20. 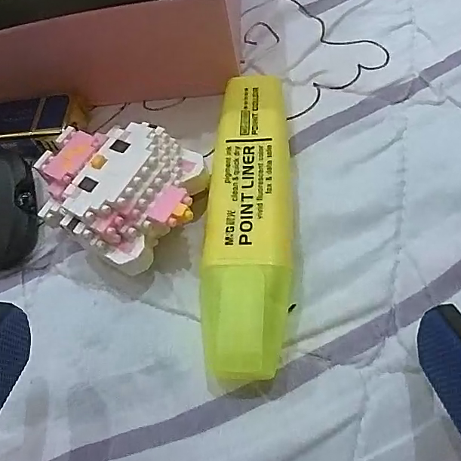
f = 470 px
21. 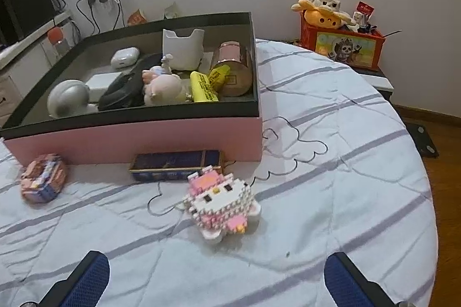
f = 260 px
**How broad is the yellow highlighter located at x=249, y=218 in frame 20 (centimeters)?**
Just about 2.6cm.

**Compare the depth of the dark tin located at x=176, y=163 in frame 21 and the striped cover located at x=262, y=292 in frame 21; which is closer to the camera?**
The nearer one is the striped cover.

